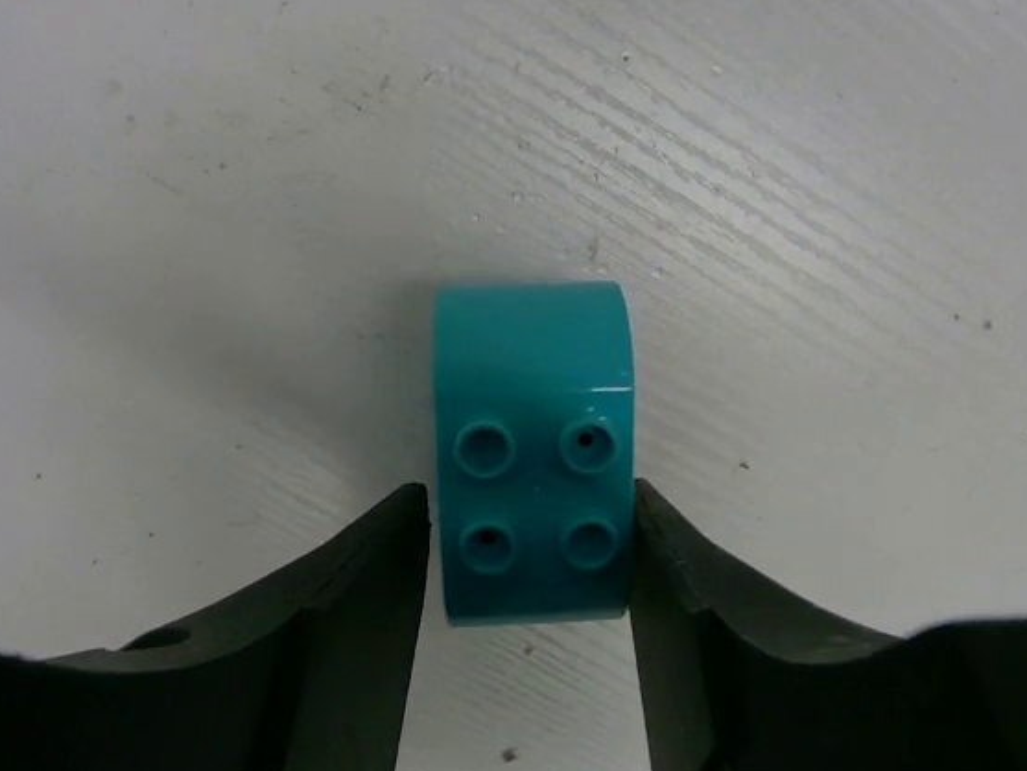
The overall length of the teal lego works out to 58 mm.
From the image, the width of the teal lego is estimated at 31 mm.
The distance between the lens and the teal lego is 117 mm.
